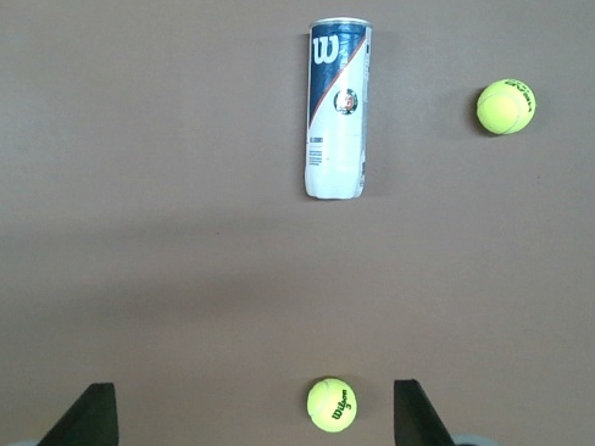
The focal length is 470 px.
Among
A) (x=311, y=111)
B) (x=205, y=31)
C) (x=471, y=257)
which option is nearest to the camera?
(x=311, y=111)

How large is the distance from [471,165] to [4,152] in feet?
2.088

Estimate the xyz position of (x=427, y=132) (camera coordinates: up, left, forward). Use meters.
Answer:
(0.121, -0.173, 0.631)

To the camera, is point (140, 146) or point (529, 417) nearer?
point (140, 146)

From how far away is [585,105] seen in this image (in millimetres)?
625

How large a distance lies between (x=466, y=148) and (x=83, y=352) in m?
0.612

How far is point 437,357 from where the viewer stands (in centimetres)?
68.2

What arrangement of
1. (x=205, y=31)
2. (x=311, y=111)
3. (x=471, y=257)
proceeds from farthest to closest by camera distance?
1. (x=471, y=257)
2. (x=205, y=31)
3. (x=311, y=111)

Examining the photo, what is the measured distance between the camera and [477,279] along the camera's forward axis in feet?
2.177

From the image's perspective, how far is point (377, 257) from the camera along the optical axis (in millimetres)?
659

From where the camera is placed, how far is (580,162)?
63.7 cm

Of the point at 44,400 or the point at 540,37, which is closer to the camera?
the point at 540,37

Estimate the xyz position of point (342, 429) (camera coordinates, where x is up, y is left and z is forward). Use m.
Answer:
(-0.283, -0.061, 0.649)

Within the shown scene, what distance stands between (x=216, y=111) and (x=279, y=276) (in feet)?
0.791

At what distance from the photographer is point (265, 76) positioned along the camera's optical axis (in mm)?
619

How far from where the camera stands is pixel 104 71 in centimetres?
61.6

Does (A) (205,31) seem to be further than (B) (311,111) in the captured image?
Yes

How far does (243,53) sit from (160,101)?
0.128 metres

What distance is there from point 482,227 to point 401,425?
1.797 feet

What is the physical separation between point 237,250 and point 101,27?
34.6 cm

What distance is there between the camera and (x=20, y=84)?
0.618 metres

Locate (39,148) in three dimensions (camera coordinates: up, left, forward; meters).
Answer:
(0.102, 0.353, 0.632)

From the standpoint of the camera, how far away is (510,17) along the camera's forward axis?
60.6 cm
